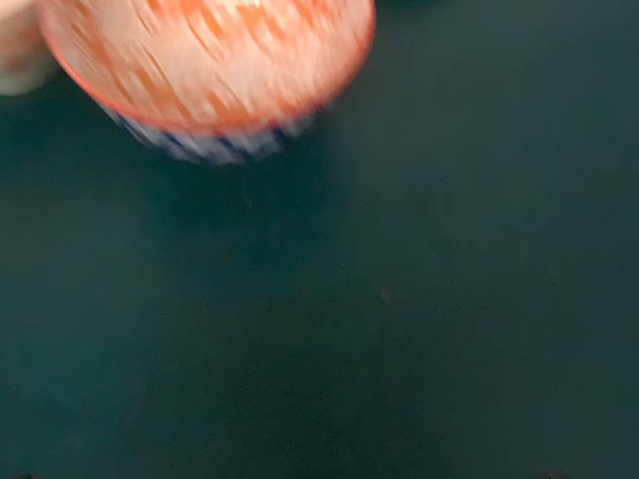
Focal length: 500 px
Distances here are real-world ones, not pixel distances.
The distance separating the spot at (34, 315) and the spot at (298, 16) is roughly 16.6 cm.
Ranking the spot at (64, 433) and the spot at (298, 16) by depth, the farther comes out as the spot at (298, 16).
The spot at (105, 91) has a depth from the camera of 18.6 cm.
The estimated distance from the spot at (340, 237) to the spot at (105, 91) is 10.9 cm.
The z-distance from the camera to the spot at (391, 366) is 19.2 cm.
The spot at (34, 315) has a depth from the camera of 18.8 cm.
